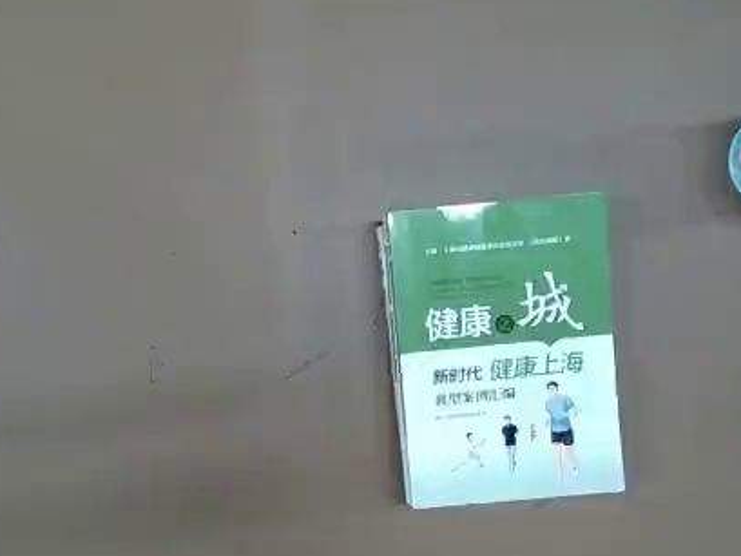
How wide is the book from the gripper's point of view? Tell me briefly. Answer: Best guess: 17.8 cm.
